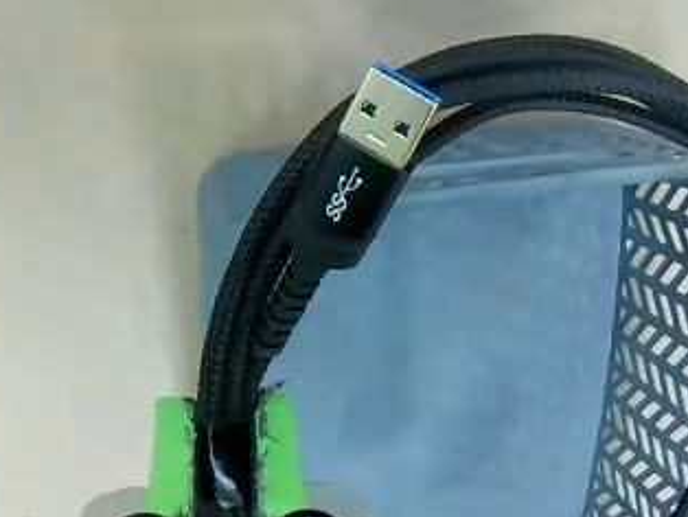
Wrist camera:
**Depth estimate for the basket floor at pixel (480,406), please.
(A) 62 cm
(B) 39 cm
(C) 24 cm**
(B)

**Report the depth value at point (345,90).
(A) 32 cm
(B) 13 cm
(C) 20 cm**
(A)

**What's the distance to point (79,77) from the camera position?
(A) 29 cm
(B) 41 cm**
(A)

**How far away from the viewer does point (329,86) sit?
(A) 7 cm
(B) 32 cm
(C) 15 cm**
(B)

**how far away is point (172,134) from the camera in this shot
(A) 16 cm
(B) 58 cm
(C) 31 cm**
(C)

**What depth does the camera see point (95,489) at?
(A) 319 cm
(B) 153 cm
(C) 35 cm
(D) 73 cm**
(C)

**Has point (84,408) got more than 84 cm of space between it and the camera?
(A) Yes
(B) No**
(B)

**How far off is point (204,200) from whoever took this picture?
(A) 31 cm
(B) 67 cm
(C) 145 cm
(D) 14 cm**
(A)

